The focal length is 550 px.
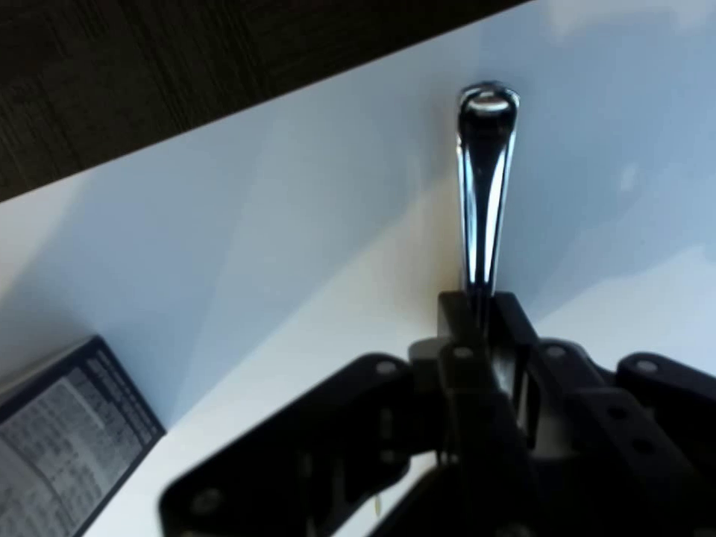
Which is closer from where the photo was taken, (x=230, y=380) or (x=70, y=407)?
(x=70, y=407)

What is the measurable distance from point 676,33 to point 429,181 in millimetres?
79

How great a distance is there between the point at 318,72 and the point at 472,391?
2.314ft

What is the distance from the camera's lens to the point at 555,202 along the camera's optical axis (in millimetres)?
165

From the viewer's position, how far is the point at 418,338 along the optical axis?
7.17 inches

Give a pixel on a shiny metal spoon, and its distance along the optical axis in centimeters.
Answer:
(483, 179), 15.5 centimeters

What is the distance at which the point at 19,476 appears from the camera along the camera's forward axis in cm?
14.2

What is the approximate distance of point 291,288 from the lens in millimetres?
182

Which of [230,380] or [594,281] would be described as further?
[230,380]

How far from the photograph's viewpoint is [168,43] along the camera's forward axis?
755mm

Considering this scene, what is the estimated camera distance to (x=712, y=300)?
0.168m

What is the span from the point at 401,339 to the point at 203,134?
91mm

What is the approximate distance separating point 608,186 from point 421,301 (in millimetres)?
67

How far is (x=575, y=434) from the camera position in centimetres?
9.9

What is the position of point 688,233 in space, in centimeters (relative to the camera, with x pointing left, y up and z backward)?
(-10.0, 1.1, -16.3)

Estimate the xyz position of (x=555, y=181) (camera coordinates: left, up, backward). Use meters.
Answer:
(-0.059, 0.026, -0.163)

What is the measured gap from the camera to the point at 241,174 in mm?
173

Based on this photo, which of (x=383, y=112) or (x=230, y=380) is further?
(x=230, y=380)
